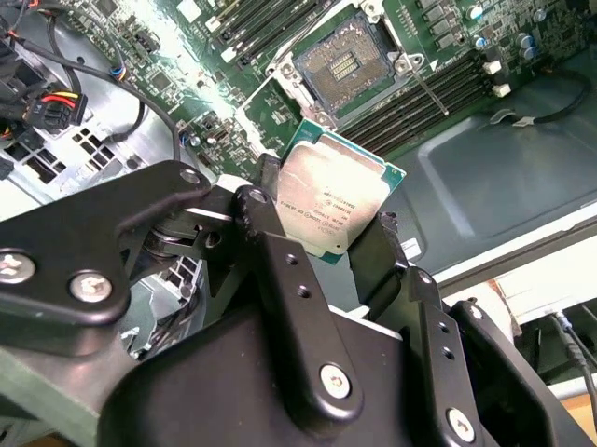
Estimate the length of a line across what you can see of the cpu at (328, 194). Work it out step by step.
True size ≈ 4.3 cm
Edges: (280, 164), (370, 220)
Size in the image = √((370 − 280)² + (220 − 164)²) = 106 px
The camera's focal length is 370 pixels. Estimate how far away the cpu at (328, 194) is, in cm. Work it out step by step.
Distance from the camera = focal length × true size / size in the image = 370 × 4.3 / 106 = 15.0 cm
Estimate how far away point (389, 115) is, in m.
0.29
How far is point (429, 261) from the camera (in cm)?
21.8
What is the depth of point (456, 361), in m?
0.09
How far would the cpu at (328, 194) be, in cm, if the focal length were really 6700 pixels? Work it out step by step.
Distance from the camera = focal length × true size / size in the image = 6700 × 4.3 / 106 = 271.8 cm
